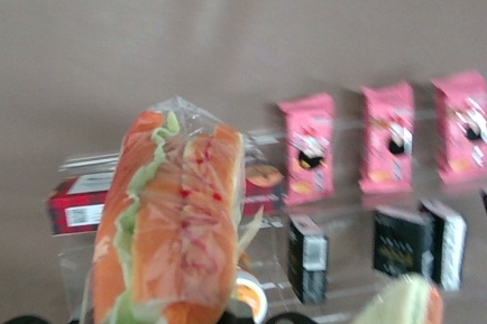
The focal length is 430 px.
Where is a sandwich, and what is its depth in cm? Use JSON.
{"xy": [164, 274], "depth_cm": 11.1}
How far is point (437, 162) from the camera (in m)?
0.565
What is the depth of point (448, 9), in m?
0.543
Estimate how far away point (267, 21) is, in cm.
53.1
